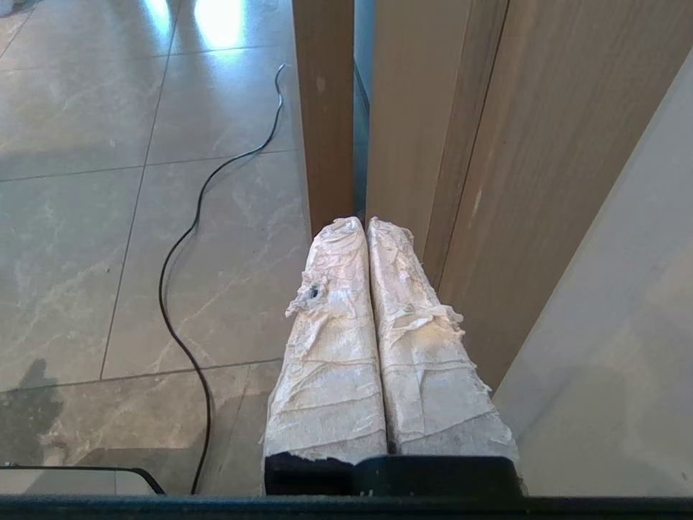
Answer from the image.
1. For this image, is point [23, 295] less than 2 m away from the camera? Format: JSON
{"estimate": true}
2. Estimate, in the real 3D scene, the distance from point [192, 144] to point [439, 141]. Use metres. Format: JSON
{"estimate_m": 1.146}
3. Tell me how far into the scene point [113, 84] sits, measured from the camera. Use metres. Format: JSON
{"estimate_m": 1.466}
